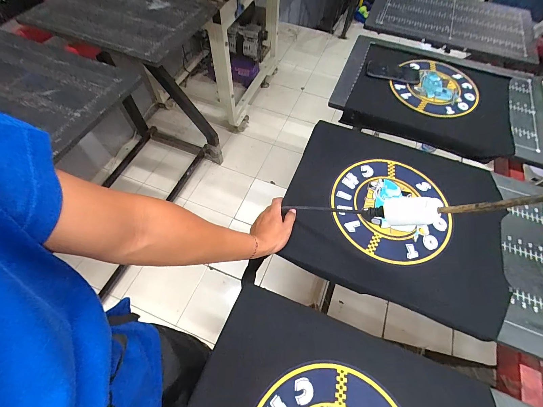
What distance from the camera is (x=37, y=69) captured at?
843 millimetres

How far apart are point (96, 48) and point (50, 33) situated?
0.628ft

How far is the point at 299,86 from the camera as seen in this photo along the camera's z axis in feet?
7.739

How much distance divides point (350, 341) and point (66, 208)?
0.457 metres

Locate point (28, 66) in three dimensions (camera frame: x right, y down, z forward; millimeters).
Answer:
(-788, -444, 853)

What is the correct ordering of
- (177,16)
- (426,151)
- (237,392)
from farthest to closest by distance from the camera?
1. (177,16)
2. (426,151)
3. (237,392)

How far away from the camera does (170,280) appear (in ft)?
4.443

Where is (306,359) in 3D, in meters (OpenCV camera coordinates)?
(0.059, 0.264, 0.446)

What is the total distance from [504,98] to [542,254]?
0.509 metres

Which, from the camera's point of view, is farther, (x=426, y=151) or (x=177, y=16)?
(x=177, y=16)

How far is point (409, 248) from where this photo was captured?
547 mm

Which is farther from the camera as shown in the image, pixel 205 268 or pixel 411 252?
pixel 205 268

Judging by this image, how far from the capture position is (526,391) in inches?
18.43

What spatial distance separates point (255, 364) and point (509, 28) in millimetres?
1396

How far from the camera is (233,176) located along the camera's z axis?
1.783m

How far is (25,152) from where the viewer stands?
0.739ft

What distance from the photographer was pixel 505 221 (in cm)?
59.3

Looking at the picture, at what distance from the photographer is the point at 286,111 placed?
2.119m

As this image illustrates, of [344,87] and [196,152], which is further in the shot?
[196,152]

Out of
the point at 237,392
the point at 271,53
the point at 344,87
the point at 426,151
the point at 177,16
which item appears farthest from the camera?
the point at 271,53

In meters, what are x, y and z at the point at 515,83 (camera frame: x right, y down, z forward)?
(0.770, -0.379, 0.830)

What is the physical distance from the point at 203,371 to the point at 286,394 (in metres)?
0.145

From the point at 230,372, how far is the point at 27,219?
0.385 m
